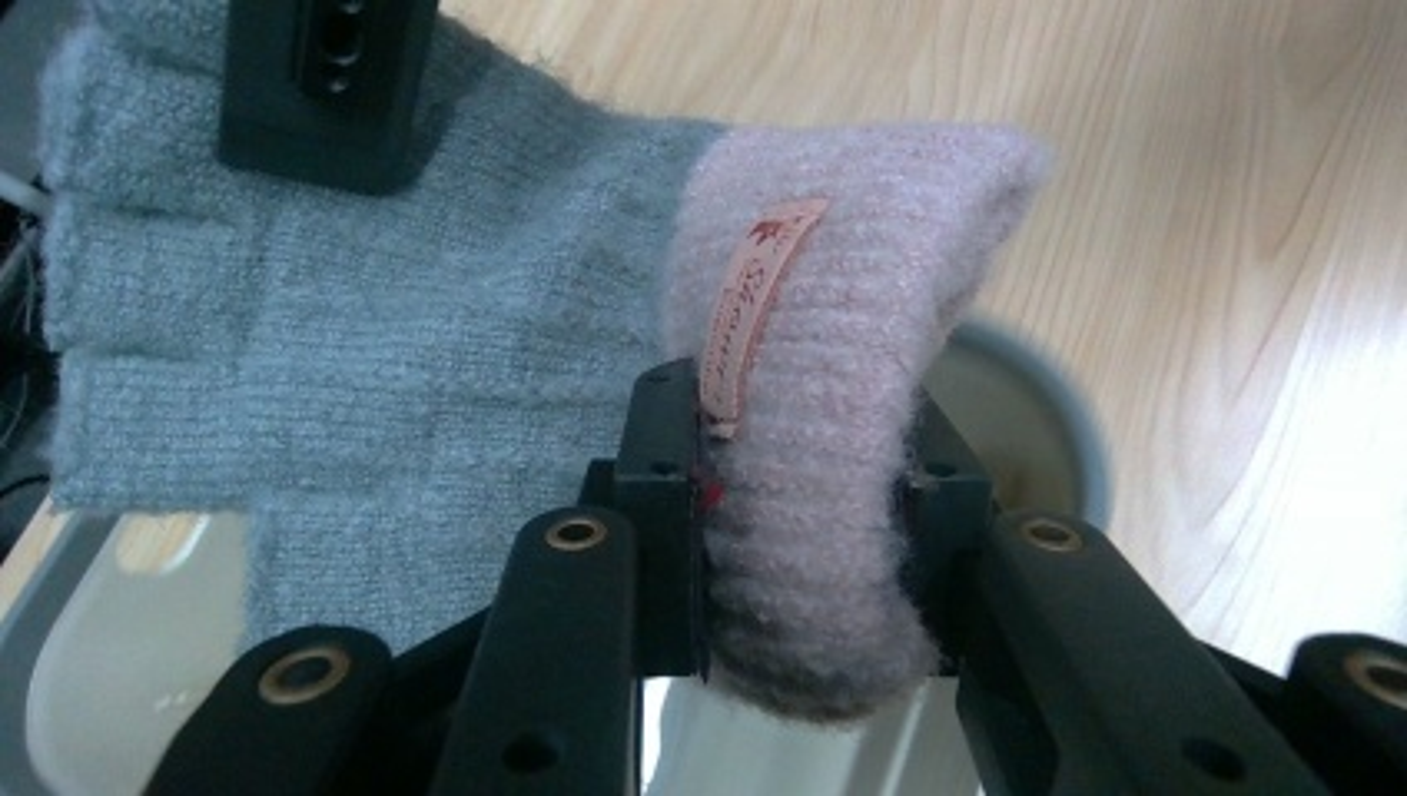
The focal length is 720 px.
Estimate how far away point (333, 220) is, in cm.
12.8
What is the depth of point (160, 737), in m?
0.232
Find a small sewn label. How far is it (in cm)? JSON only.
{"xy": [764, 257], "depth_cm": 9.7}
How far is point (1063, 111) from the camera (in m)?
0.258
